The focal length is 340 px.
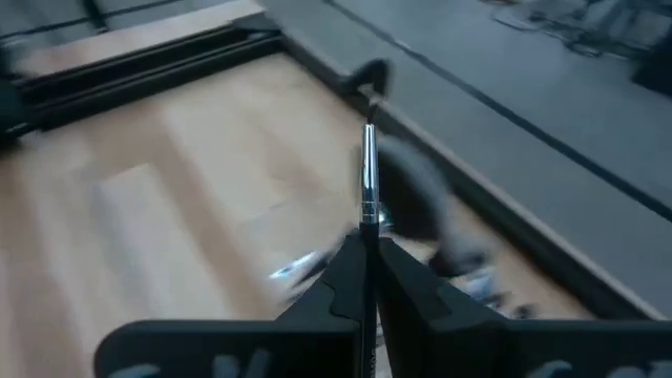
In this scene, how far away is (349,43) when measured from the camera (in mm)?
2116

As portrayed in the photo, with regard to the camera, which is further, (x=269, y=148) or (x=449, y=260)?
(x=269, y=148)

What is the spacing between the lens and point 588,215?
1.36 metres

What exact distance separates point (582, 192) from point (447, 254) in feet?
5.30

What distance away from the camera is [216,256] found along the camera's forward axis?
0.28 meters

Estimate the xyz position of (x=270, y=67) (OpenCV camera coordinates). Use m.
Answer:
(-0.086, -0.164, 0.449)

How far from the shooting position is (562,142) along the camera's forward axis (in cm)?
163.0

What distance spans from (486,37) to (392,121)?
228.5cm

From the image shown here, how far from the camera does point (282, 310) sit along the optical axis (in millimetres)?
257

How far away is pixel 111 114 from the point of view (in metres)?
0.38

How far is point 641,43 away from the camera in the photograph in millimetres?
2098

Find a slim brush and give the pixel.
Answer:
[366, 180]

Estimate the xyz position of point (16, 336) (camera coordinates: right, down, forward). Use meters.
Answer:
(-0.221, 0.099, 0.235)

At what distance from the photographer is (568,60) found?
2.09 m

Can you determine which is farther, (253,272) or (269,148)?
(269,148)

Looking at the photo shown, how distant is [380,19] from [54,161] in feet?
7.86

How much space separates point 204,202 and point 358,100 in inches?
8.06

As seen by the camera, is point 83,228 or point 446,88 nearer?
point 83,228
